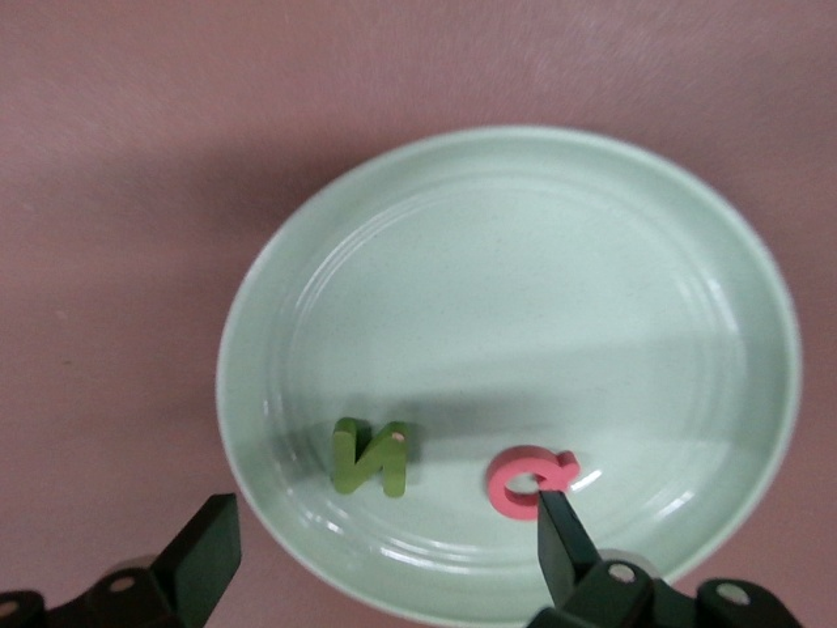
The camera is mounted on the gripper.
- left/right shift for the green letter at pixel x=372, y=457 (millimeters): 8 left
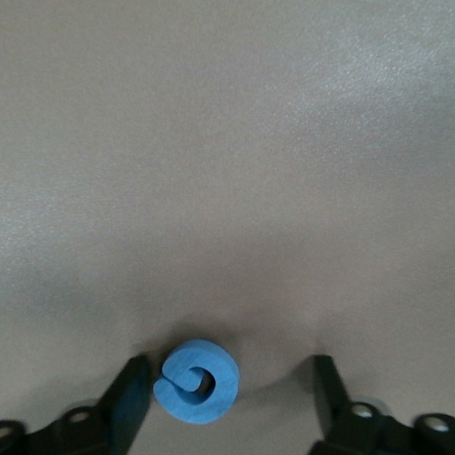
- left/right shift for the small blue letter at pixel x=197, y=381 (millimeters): 12 left
